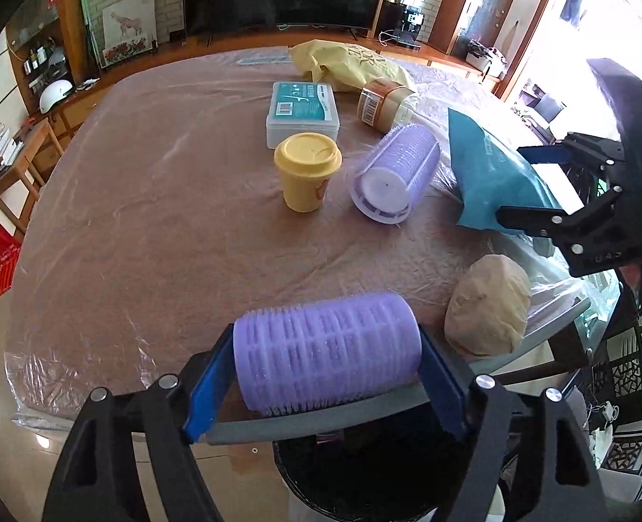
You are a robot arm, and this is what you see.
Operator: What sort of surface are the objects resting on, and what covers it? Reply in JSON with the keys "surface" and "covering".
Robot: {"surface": "table", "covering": "clear plastic sheet"}
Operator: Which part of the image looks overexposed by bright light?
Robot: The upper right area is overexposed by bright light.
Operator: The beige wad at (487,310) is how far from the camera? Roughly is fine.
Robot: approximately 4 inches
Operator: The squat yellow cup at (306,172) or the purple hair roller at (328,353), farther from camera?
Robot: the squat yellow cup
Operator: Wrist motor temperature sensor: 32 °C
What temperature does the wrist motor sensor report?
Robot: 32 °C
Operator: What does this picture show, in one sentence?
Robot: A robot gripper holds a purple hair roller at the edge of a plastic-covered table with another purple roller, a yellow lidded cup, a clear plastic box, a blue bag and other items on it.
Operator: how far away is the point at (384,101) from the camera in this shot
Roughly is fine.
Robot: approximately 7 inches
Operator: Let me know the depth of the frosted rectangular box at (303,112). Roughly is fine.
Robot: approximately 7 inches
